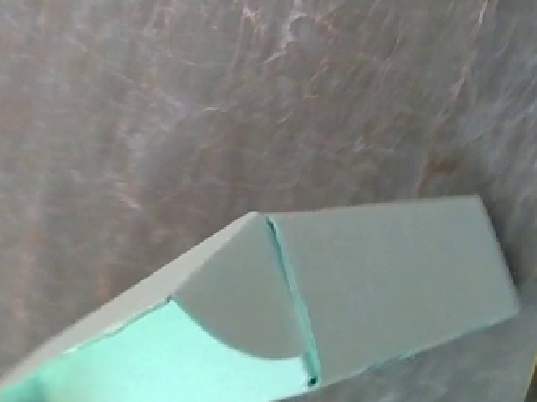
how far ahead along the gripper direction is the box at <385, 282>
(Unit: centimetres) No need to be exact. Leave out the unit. 7
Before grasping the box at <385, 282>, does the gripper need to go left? no
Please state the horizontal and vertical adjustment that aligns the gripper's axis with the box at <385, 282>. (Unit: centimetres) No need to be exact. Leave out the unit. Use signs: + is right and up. 5, -4
